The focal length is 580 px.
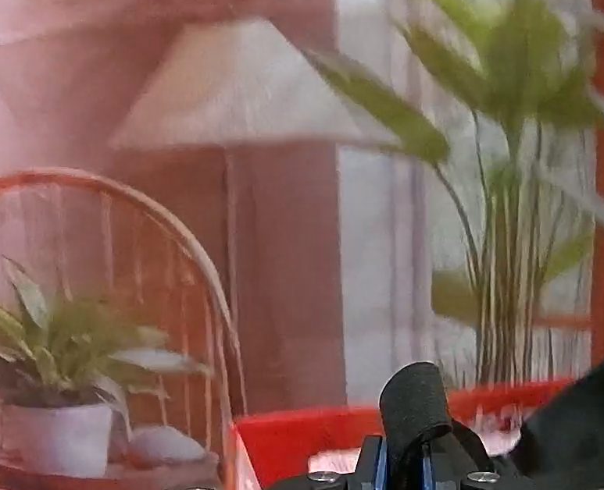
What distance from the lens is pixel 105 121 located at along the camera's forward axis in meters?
0.565

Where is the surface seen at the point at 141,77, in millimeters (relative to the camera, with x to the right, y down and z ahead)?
(-166, -170, 559)

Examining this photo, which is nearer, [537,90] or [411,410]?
[411,410]

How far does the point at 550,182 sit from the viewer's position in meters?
0.580

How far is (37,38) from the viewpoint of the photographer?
550 millimetres

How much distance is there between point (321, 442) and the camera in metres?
0.383

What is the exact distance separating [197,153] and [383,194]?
0.626 ft

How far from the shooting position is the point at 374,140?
0.573 meters

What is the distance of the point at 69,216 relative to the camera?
0.578 m

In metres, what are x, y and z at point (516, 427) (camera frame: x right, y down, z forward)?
(0.155, 0.133, 0.389)

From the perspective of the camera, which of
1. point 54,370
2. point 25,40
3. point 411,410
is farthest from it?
point 54,370

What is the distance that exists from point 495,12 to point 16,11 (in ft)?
1.675

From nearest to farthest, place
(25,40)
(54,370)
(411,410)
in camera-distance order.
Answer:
(411,410), (25,40), (54,370)

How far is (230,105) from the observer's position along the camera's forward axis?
565mm

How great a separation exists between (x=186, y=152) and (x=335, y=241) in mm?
176

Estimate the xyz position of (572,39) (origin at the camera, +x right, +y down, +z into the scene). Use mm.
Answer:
(282, -232, 556)

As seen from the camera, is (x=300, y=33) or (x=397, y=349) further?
(x=397, y=349)

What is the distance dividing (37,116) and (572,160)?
57.0 centimetres

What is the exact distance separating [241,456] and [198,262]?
0.265 meters

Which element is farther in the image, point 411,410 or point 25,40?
point 25,40

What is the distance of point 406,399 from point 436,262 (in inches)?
17.86

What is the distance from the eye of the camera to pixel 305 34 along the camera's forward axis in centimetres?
55.5

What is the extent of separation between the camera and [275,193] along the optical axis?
579 millimetres
